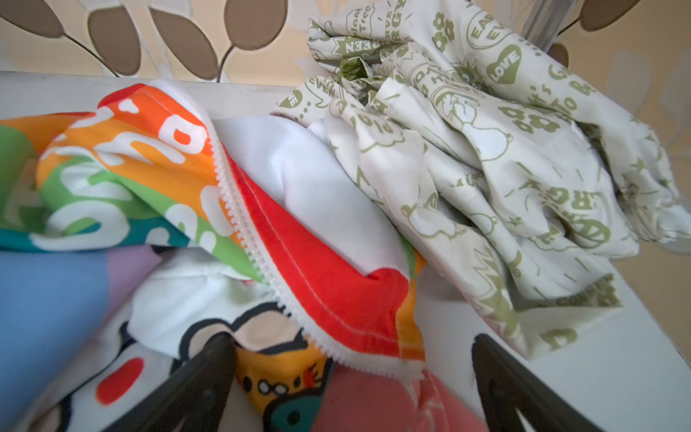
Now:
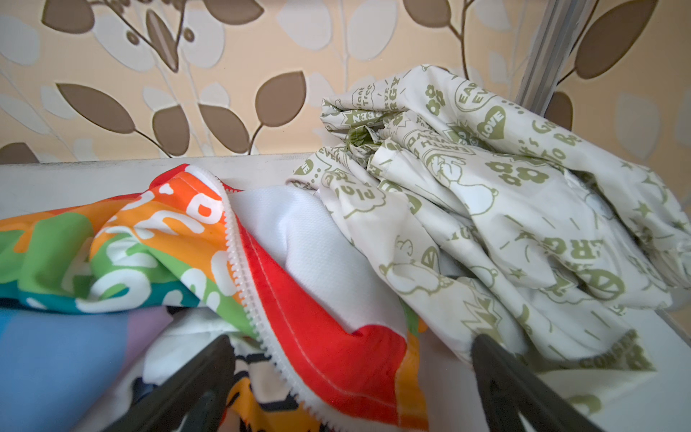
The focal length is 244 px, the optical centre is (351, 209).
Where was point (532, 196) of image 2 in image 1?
[544, 145]
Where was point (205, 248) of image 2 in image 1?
[190, 181]
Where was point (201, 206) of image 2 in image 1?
[177, 132]
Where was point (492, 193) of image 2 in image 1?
[507, 138]
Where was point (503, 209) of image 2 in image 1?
[516, 156]
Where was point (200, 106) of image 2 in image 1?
[152, 11]
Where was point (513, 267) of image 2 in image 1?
[513, 215]
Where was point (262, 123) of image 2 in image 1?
[234, 44]
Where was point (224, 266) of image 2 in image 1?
[216, 204]
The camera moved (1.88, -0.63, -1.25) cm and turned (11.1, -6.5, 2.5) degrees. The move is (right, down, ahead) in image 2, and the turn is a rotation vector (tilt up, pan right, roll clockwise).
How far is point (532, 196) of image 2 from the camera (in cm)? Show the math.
Same point in image 1: (544, 145)
Lens distortion: small
Corrected for the turn = (544, 145) rotated by (-11.1, 6.5, -2.5) degrees = (583, 180)
Disparity in x = 583 − 532 = 51 px
Pixels from centre = 583 − 351 = 232 px
Depth = (focal length × move right − pixels from centre × move ahead) ÷ disparity = (244 × 1.88 − 232 × (-1.25)) ÷ 51 = (458.72 − (-290)) ÷ 51 = 748.72 ÷ 51 = 14.7 cm
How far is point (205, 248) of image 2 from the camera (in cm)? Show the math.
Same point in image 1: (190, 181)
Lens distortion: small
Corrected for the turn = (190, 181) rotated by (-11.1, 6.5, -2.5) degrees = (227, 235)
Disparity in x = 227 − 205 = 22 px
Pixels from centre = 227 − 351 = -124 px
Depth = (focal length × move right − pixels from centre × move ahead) ÷ disparity = (244 × 1.88 − (-124) × (-1.25)) ÷ 22 = (458.72 − 155) ÷ 22 = 303.72 ÷ 22 = 13.8 cm
